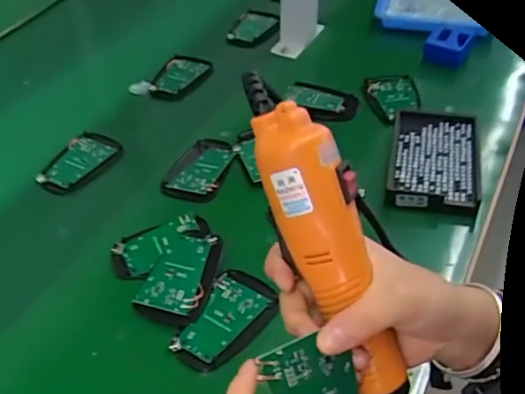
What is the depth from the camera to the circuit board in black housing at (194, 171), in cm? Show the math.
Edges: (214, 139), (184, 200)
Actual span across the line of sight ≈ 7.5 cm
Span in pixels = √((214 - 184)² + (200 - 139)²) = 68 px
Focal length ≈ 550 px
Distance = focal length × actual span / span in pixels = 550 × 7.5 / 68 = 60.7 cm
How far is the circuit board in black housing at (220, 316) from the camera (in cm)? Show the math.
Edges: (258, 279), (192, 369)
Actual span across the line of sight ≈ 9.5 cm
Span in pixels = √((258 - 192)² + (369 - 279)²) = 112 px
Distance = focal length × actual span / span in pixels = 550 × 9.5 / 112 = 46.7 cm
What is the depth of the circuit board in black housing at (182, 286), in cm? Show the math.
Edges: (213, 234), (156, 322)
Actual span across the line of sight ≈ 9.4 cm
Span in pixels = √((213 - 156)² + (322 - 234)²) = 105 px
Distance = focal length × actual span / span in pixels = 550 × 9.4 / 105 = 49.2 cm
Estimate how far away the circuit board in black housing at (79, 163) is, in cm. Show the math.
Edges: (46, 190), (110, 137)
Actual span across the line of sight ≈ 9.5 cm
Span in pixels = √((110 - 46)² + (190 - 137)²) = 83 px
Distance = focal length × actual span / span in pixels = 550 × 9.5 / 83 = 63.0 cm
